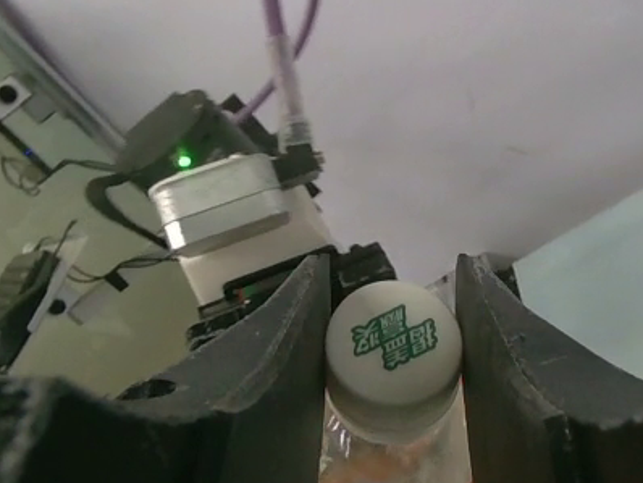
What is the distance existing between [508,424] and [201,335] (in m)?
0.197

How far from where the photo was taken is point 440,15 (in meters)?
0.750

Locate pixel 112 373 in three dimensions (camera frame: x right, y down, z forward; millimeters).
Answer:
(-352, 223, 1143)

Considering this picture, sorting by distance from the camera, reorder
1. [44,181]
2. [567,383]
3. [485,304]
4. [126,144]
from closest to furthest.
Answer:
[567,383] → [485,304] → [126,144] → [44,181]

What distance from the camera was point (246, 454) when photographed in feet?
0.234

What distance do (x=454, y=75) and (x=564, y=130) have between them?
0.169 metres

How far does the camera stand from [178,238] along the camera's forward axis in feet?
0.775

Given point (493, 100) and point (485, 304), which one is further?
point (493, 100)

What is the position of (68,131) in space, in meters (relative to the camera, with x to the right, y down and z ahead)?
(-0.334, -0.148, 0.878)

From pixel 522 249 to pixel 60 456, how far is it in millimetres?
931

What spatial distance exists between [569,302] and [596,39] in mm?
330

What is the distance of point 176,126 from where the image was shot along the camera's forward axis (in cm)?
30.2

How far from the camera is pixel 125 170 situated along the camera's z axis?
0.987ft

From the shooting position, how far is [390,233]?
931mm

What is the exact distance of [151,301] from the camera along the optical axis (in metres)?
1.046

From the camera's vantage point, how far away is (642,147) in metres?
0.806

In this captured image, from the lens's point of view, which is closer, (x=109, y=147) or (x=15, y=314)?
(x=15, y=314)

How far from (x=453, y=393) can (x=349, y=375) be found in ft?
0.069

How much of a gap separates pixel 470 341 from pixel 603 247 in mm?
709

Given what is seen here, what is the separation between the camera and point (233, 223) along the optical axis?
0.231 m

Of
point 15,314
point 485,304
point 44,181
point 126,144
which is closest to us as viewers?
point 485,304

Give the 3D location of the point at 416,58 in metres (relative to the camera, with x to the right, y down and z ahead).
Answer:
(0.120, -0.232, 0.784)

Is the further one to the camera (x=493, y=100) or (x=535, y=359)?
(x=493, y=100)
